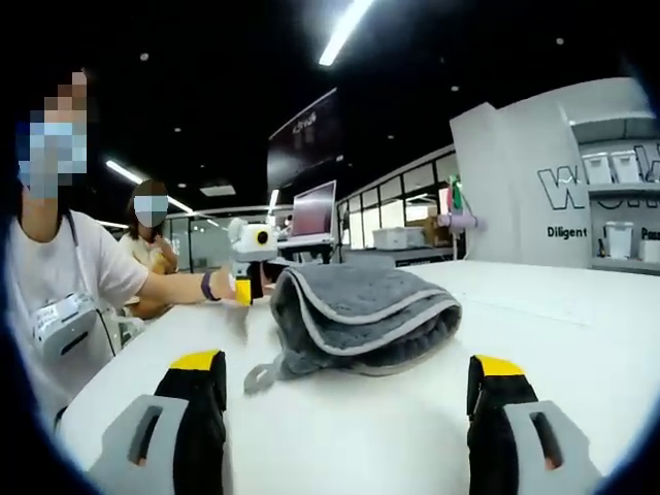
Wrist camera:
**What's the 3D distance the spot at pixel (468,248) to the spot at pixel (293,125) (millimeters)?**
approximately 2425 millimeters

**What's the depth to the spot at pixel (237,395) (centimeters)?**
approximately 13.7 centimeters

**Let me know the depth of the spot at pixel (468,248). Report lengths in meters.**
approximately 2.431 meters

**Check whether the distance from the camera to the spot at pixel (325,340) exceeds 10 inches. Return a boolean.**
false

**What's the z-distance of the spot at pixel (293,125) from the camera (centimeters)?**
approximately 92.0 centimeters

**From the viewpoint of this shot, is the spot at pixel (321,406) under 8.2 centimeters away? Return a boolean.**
false

